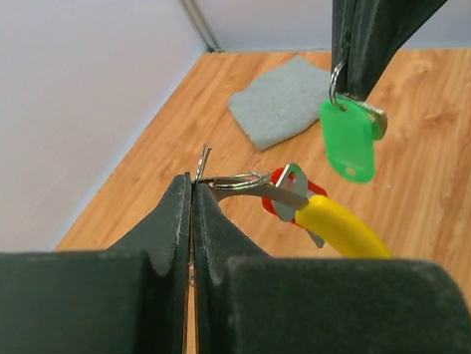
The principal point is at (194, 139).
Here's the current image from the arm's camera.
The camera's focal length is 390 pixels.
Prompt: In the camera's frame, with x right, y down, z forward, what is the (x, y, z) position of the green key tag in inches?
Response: (2.3, -0.2, 5.9)

